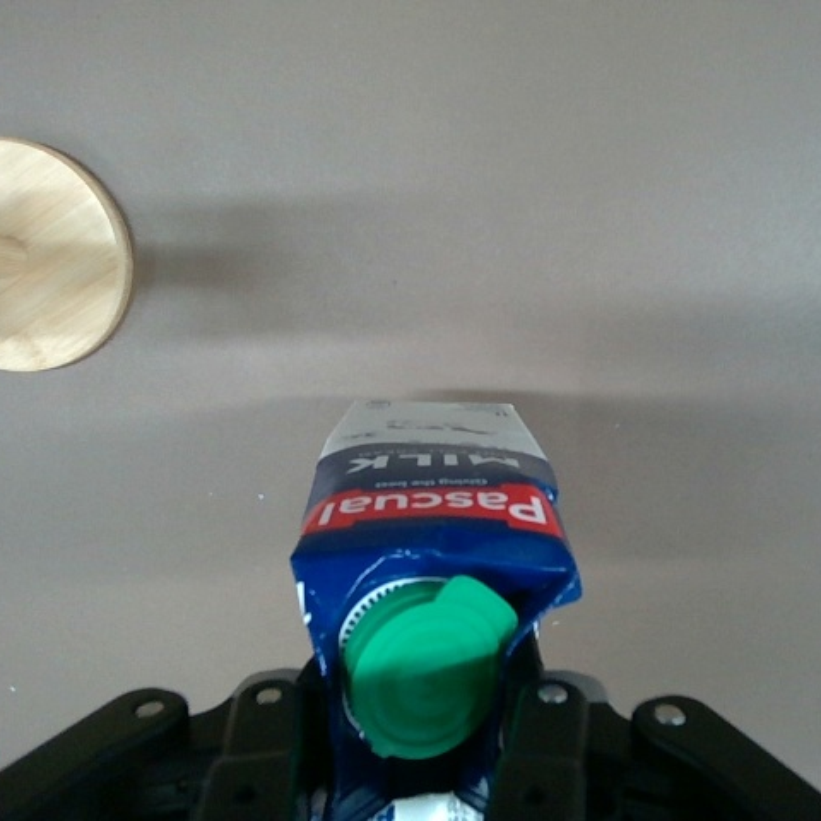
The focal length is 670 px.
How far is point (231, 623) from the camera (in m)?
0.411
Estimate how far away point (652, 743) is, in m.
0.105
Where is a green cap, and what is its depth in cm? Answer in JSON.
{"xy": [423, 650], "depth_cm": 12.2}
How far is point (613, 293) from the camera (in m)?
0.376
